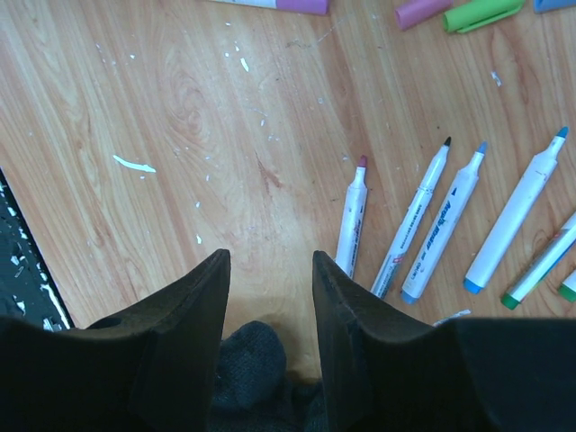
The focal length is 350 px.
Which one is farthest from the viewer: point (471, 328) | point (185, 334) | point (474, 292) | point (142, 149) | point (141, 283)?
point (141, 283)

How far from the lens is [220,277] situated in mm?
125

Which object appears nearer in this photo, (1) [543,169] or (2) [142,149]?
(1) [543,169]

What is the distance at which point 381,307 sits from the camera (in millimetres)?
87

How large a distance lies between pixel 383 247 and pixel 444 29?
137 millimetres

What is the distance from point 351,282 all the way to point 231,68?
6.90 inches

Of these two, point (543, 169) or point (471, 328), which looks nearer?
point (471, 328)

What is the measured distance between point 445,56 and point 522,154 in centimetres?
7.5

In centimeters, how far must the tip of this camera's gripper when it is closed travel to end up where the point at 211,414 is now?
11.1

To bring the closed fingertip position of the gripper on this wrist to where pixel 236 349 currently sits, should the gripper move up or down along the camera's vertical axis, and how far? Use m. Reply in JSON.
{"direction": "down", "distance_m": 0.067}

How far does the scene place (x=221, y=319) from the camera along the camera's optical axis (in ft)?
0.428

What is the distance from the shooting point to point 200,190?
0.817ft

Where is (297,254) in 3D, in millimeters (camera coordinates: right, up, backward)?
(9, -29, -248)

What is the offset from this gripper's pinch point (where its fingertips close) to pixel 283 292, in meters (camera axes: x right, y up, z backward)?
(0.005, -0.038, -0.108)

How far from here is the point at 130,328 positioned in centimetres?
7.0

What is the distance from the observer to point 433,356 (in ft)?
0.125

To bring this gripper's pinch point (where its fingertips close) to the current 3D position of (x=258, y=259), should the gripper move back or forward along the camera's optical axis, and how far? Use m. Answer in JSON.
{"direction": "forward", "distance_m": 0.105}

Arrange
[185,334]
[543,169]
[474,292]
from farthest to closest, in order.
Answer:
[474,292], [543,169], [185,334]

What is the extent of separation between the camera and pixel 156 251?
266 millimetres

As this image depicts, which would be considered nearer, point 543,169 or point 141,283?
point 543,169

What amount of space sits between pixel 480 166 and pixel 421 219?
4.8 centimetres

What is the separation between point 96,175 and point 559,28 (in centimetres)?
30.9

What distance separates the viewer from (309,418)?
0.215 metres

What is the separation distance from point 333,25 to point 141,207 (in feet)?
0.594

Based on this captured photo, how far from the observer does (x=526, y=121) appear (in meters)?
0.206

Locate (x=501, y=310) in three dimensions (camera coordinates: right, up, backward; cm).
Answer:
(14.6, -6.6, -23.4)

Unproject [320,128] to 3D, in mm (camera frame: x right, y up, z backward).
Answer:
(23, 55, -226)
